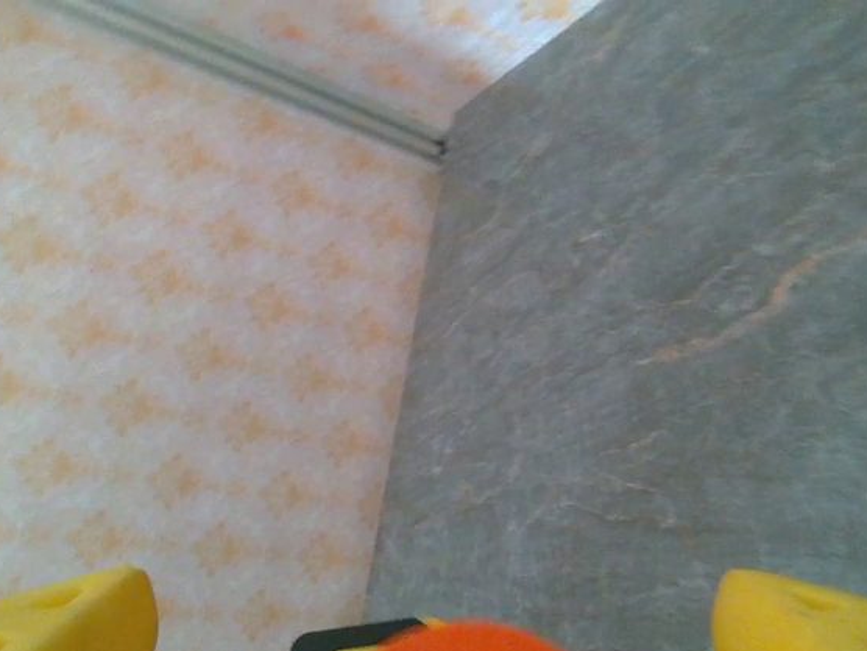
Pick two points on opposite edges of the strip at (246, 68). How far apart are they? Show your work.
Real size ≈ 4.3 cm
Edges: (240, 83), (255, 47)
Apparent size = √((255 − 240)² + (83 − 47)²) = 39 px
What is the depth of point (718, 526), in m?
0.324
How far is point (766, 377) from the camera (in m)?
0.316
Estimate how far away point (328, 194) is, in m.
0.758
